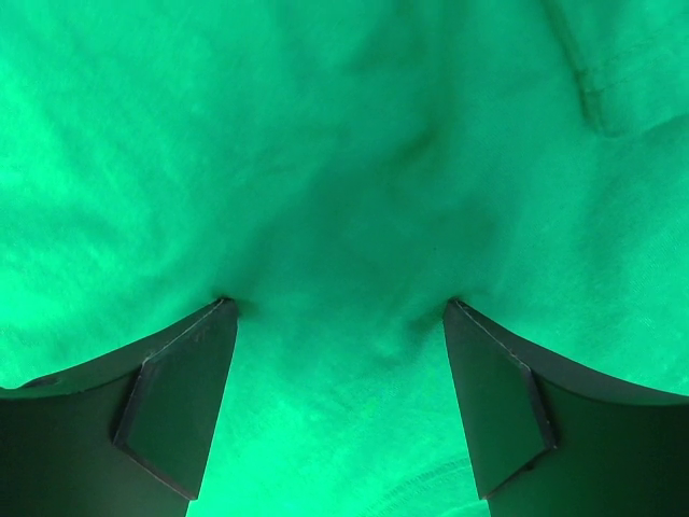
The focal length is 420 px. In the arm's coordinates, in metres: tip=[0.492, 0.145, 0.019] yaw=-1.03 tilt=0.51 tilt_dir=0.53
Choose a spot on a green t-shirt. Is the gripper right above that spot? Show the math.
Green t-shirt: pixel (346, 166)
Going straight down, the gripper lands at: (338, 309)
Error right in the picture: about 0.003 m
Error up in the picture: about 0.051 m
Picture right, in the arm's axes = (cos(yaw), sin(yaw)) = (cos(-1.03), sin(-1.03)) = (0.515, -0.857)
Picture up, in the arm's axes = (-sin(yaw), cos(yaw)) = (0.857, 0.515)
Move = error right * picture right + error up * picture up = 0.003 * (0.515, -0.857) + 0.051 * (0.857, 0.515) = (0.045, 0.024) m
New position = tip + move = (0.492, 0.145) + (0.045, 0.024) = (0.537, 0.169) m
Distance to move = sqrt(0.045^2 + 0.024^2) = 0.051 m
Lined up (within 0.02 m)? 0.051 >= 0.02, so no
